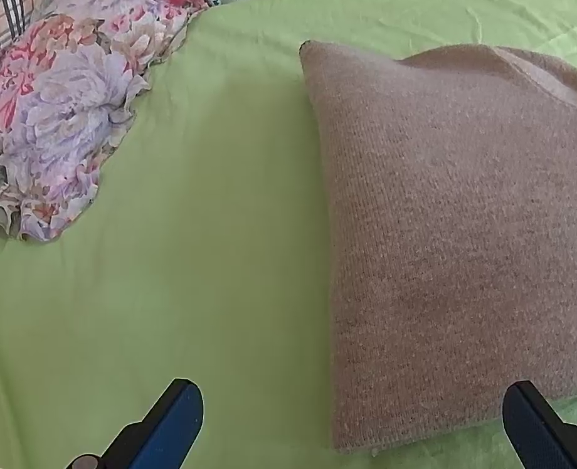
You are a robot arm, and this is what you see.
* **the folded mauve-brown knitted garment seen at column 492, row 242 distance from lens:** 14.8 centimeters
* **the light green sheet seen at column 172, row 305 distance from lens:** 24.3 centimeters
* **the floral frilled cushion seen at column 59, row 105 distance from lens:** 38.1 centimeters
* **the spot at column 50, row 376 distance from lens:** 23.5 centimeters
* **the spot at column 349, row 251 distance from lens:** 16.7 centimeters
